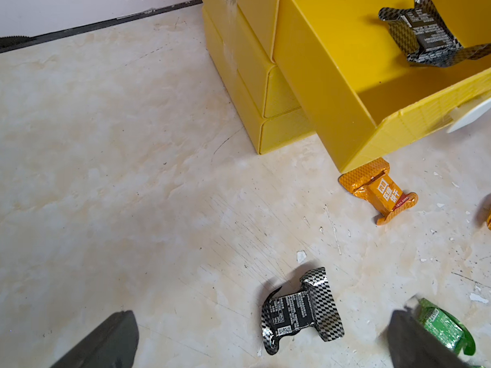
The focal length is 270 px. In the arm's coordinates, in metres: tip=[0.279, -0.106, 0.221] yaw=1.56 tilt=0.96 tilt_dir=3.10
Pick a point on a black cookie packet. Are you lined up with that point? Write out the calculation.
Black cookie packet: at (295, 311)
Spot straight below the gripper: (246, 329)
Error right in the image: about 0.048 m
Error up in the image: about 0.016 m
Image right, in the arm's axes = (cos(yaw), sin(yaw)) = (cos(1.56), sin(1.56)) = (0.011, 1.000)
Image up, in the arm's axes = (-sin(yaw), cos(yaw)) = (-1.000, 0.011)
Move = error right * image right + error up * image up = 0.048 * (0.011, 1.000) + 0.016 * (-1.000, 0.011) = (-0.015, 0.048) m
New position = tip + move = (0.279, -0.106) + (-0.015, 0.048) = (0.264, -0.058) m
Length of the move = sqrt((-0.015)^2 + 0.048^2) = 0.050 m
Lined up (within 0.02 m)? 0.050 >= 0.02, so no
